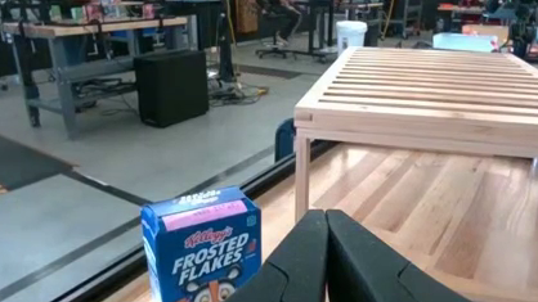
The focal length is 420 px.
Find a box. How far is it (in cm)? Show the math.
Location: (201, 226)
Endpoints: (147, 258), (260, 243)
Apparent size = √((260 - 147)² + (258 - 243)²) = 114 px
Actual size ≈ 7.5 cm
Depth = focal length × actual size / apparent size = 420 × 7.5 / 114 = 27.6 cm
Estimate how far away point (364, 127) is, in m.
0.332
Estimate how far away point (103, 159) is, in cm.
288.5
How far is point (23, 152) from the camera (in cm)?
299.0
